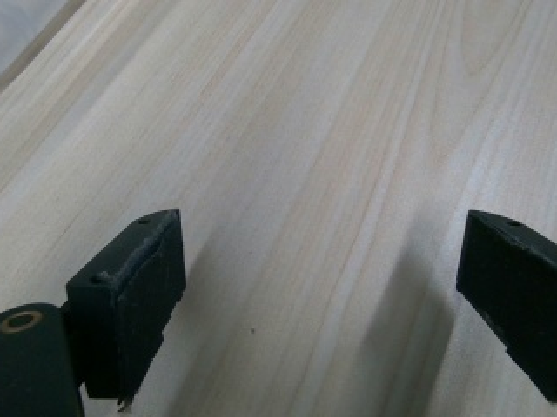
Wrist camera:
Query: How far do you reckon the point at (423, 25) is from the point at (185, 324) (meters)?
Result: About 0.138 m.
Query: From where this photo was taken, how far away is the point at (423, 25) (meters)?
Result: About 0.145 m.
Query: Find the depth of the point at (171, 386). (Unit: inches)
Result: About 4.0 in.
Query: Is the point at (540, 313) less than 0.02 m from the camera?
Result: No.
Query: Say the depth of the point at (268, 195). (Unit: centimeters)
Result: About 12.0 cm.
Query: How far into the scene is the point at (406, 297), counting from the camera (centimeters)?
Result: About 10.9 cm.
